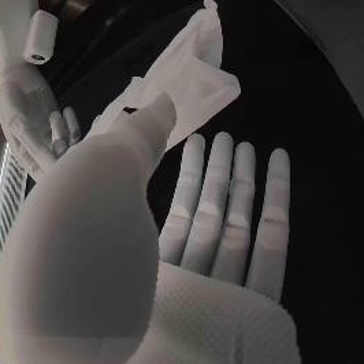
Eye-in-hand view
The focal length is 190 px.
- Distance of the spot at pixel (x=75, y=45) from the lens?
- Measured from the camera, the spot at pixel (x=75, y=45) is 816 mm away.
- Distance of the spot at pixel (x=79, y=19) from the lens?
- Measured from the camera, the spot at pixel (x=79, y=19) is 729 mm away.
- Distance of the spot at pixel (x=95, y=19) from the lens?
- Measured from the camera, the spot at pixel (x=95, y=19) is 756 mm away.
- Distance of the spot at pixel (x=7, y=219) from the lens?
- Measured from the camera, the spot at pixel (x=7, y=219) is 808 mm away.
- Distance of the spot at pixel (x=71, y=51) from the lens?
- Measured from the camera, the spot at pixel (x=71, y=51) is 829 mm away.
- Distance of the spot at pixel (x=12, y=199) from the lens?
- Measured from the camera, the spot at pixel (x=12, y=199) is 864 mm away.
